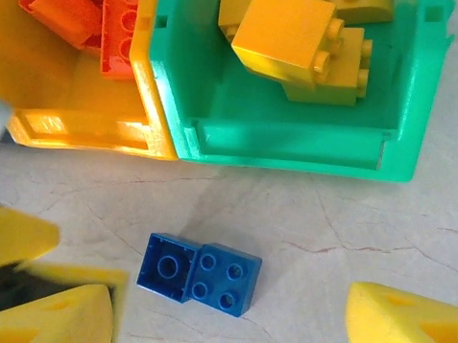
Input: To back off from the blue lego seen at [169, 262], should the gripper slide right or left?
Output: Right
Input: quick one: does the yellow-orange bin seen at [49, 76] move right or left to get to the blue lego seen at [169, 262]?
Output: Right
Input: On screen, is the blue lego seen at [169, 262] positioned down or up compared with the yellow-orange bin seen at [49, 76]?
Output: Down
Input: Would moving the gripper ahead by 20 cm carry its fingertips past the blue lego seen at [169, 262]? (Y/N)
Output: Y
